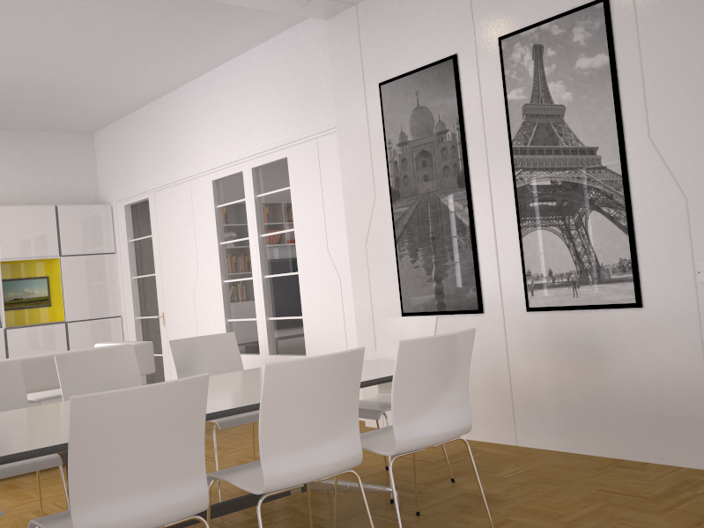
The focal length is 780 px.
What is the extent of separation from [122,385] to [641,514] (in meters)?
2.80

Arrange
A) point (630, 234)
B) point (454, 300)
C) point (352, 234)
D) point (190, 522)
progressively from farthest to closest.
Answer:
point (352, 234), point (454, 300), point (630, 234), point (190, 522)

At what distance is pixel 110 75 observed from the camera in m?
7.86

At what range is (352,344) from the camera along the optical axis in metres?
6.63

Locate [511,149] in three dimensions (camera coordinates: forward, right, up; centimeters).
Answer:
(506, 102, 74)

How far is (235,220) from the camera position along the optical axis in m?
7.98

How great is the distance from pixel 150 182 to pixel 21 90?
1.82 meters

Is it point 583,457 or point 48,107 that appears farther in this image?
point 48,107

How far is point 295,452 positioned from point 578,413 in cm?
252

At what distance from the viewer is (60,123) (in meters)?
9.71

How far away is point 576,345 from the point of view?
4.81 m

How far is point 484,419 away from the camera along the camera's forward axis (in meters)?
5.39

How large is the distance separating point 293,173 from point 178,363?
284 cm

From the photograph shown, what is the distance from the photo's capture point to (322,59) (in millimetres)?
6703

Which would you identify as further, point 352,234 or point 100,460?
point 352,234

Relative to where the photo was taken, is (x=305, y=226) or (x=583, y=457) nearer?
(x=583, y=457)

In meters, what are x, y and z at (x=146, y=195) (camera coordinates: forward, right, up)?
(9.35, -2.48, 0.83)

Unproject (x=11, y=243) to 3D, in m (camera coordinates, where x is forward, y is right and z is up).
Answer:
(9.25, -4.11, 0.24)

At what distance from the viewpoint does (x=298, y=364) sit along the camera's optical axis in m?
2.81

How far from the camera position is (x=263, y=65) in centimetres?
736

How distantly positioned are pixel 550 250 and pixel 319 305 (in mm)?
2599

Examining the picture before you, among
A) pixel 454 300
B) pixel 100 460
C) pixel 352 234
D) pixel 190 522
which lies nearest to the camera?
pixel 100 460

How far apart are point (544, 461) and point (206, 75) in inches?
212
